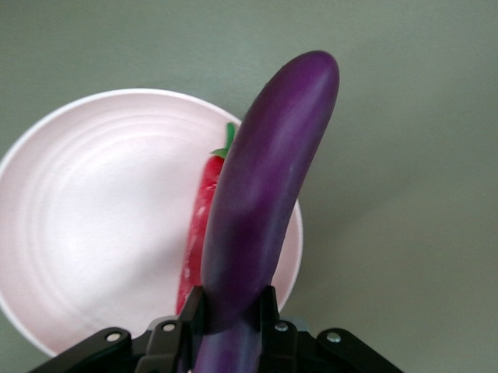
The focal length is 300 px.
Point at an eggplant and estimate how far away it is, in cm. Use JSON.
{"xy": [274, 148], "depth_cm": 11.5}
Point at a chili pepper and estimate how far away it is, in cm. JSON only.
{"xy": [191, 268], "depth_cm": 21.3}
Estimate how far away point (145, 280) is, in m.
0.213
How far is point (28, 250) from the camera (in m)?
0.192
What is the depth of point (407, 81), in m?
0.222
